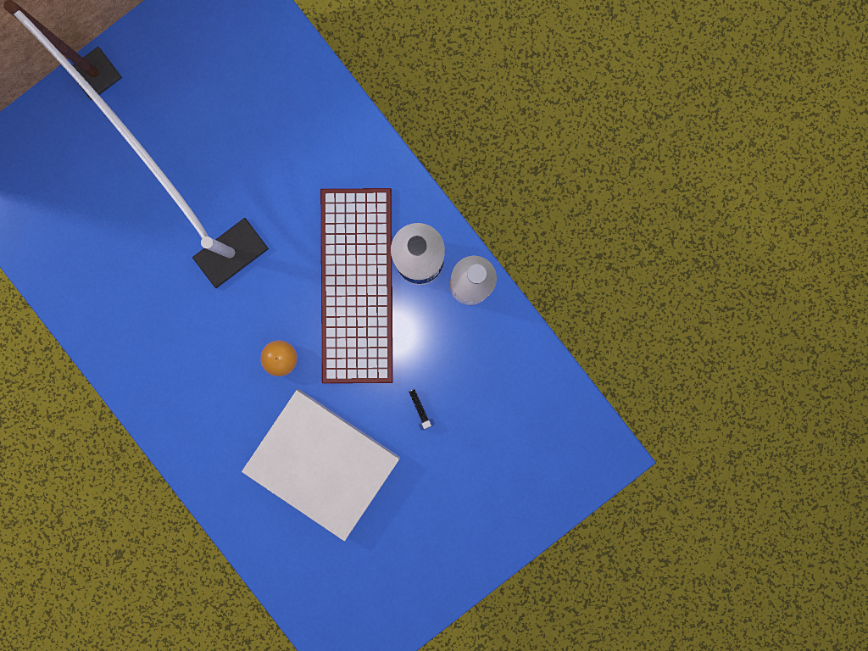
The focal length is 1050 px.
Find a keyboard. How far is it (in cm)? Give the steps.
Pixel: (356, 286)
Endpoints: (355, 188), (357, 382)
Span in pixels = sqrt((357 - 355)^2 + (382 - 188)^2) = 194 px
Physical span: about 35.6 cm
Distance from the camera = focal length * physical span / span in pixels = 1050 * 35.6 / 194 = 192.7 cm
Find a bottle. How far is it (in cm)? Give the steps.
Pixel: (418, 253)
Endpoints: (391, 253), (444, 253)
Span in pixels = 444 - 391 = 53 px
Physical span: about 8.6 cm
Distance from the camera = focal length * physical span / span in pixels = 1050 * 8.6 / 53 = 170.4 cm
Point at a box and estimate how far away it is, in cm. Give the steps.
Pixel: (320, 464)
Endpoints: (270, 430), (372, 499)
Span in pixels = sqrt((372 - 270)^2 + (499 - 430)^2) = 123 px
Physical span: about 22.2 cm
Distance from the camera = focal length * physical span / span in pixels = 1050 * 22.2 / 123 = 189.5 cm
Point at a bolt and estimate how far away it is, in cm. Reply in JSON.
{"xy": [420, 411], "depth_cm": 191.1}
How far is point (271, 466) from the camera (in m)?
1.886
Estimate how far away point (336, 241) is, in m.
1.916
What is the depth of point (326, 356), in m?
1.912
